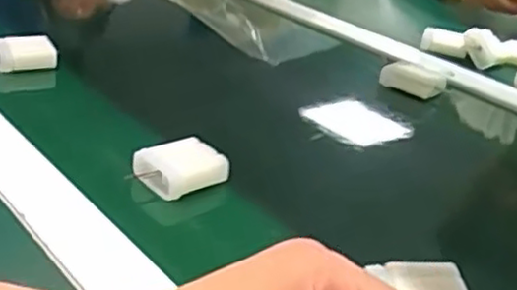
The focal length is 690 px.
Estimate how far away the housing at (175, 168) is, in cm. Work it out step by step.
Edge pixels: (137, 179), (226, 157)
Real size ≈ 5.9 cm
Apparent size = √((226 − 137)² + (179 − 157)²) = 92 px
Depth = focal length × real size / apparent size = 690 × 5.9 / 92 = 44.3 cm
